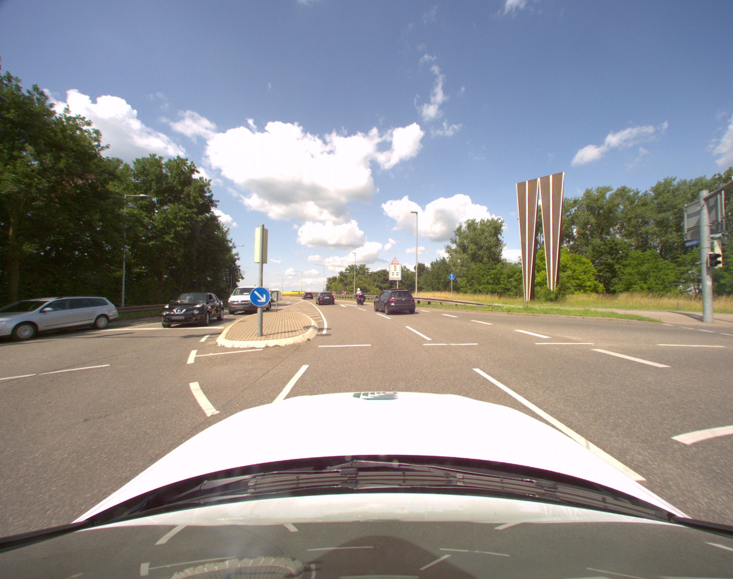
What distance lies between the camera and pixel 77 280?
17550 mm

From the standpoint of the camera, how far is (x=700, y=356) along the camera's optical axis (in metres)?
5.78

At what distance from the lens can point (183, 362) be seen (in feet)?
19.4

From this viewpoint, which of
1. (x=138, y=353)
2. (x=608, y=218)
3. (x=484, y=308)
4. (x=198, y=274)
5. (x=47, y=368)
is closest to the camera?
(x=47, y=368)

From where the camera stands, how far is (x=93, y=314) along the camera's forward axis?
11817 millimetres

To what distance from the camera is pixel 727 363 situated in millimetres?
5236

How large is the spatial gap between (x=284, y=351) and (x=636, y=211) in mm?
82693

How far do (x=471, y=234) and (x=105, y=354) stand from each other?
265ft

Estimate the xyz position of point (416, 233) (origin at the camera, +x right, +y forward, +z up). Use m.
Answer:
(4.12, 24.98, 4.85)

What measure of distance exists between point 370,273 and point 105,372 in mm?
69793

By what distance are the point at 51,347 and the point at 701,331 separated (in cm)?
2017

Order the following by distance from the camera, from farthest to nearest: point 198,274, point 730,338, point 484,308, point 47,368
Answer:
point 198,274, point 484,308, point 730,338, point 47,368

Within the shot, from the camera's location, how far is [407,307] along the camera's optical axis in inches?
599

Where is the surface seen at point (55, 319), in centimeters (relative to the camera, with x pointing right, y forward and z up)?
(-1190, 1032, -117)

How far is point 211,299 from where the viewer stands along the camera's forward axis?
1461cm

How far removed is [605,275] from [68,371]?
74328 mm

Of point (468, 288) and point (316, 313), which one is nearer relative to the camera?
point (316, 313)

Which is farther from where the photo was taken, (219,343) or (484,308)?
(484,308)

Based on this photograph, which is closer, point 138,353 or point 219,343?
point 138,353

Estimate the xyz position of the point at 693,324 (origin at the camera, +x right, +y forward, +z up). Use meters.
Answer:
(12.51, 10.67, -1.43)

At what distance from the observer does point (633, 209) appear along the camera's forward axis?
205 ft

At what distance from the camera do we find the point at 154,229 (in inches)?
1023

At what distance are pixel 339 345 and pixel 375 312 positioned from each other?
33.4ft
